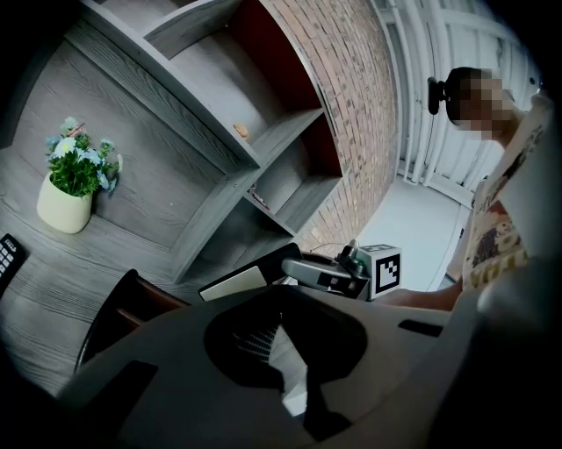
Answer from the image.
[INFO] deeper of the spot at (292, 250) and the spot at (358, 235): spot at (358, 235)
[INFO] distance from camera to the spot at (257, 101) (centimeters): 27.3
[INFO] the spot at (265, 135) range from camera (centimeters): 31.1
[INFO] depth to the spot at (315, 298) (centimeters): 7.0
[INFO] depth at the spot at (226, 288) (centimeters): 17.7
